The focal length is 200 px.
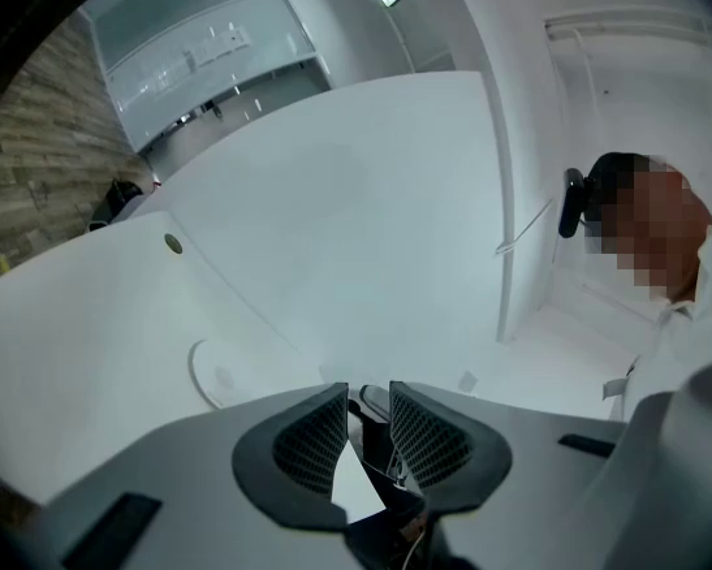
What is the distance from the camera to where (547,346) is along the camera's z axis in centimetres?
163.0

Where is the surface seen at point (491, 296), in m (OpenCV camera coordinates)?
(1.082, 0.092, 1.367)

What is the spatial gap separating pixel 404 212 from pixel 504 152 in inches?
30.98

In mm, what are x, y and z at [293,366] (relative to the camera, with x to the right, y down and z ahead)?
(-229, 294, 676)

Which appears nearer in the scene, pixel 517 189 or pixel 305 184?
pixel 305 184

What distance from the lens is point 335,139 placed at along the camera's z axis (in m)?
0.546

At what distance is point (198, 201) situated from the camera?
46.4 centimetres

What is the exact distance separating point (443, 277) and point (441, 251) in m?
0.160

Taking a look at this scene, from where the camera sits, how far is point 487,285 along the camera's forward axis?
1272 millimetres

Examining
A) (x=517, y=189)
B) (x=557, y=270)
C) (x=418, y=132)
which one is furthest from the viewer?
(x=557, y=270)

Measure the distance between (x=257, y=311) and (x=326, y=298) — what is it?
0.850 feet

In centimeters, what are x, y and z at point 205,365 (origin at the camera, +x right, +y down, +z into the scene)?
(-27.5, 14.4, 30.0)

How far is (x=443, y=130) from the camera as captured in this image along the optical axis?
662mm

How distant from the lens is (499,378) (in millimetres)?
1698

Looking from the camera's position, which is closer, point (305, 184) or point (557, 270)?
point (305, 184)

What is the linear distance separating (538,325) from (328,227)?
8.922ft

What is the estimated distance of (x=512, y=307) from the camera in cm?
154.1

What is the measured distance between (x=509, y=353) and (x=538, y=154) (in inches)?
79.66

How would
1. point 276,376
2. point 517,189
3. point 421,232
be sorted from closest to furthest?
1. point 276,376
2. point 421,232
3. point 517,189

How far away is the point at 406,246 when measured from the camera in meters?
0.827

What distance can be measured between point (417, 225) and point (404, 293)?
32.7cm

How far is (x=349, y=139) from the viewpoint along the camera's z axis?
1.840 ft

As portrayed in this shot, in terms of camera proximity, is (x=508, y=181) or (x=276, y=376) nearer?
(x=276, y=376)
